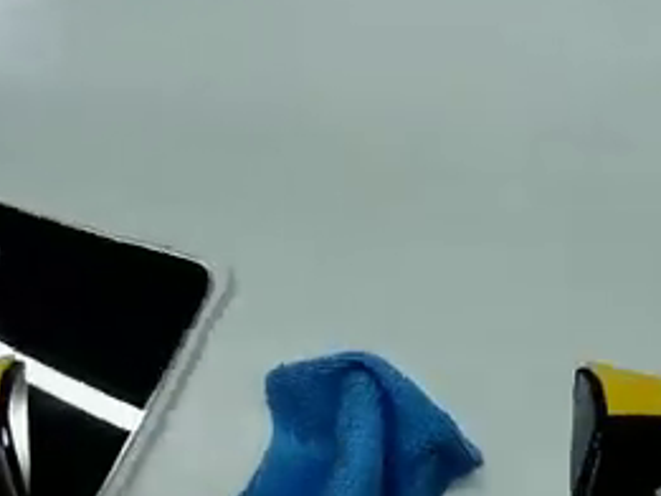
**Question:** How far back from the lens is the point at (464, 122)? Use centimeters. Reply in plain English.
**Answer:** That's 29.6 centimetres.

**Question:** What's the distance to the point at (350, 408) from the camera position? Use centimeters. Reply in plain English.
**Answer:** Roughly 17.2 centimetres from the viewpoint.

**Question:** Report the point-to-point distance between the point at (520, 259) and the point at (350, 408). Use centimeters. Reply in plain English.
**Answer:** They're about 11.1 centimetres apart.

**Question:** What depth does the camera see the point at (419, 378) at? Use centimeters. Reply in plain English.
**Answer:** Around 20.6 centimetres.

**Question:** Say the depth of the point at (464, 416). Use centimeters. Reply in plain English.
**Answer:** I'd say 19.4 centimetres.

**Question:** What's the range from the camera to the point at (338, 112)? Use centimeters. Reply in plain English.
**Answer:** Estimated at 31.5 centimetres.

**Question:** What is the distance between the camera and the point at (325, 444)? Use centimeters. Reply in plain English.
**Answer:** I'd estimate 17.6 centimetres.

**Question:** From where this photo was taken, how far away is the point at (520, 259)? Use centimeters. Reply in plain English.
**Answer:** It's about 23.5 centimetres away.

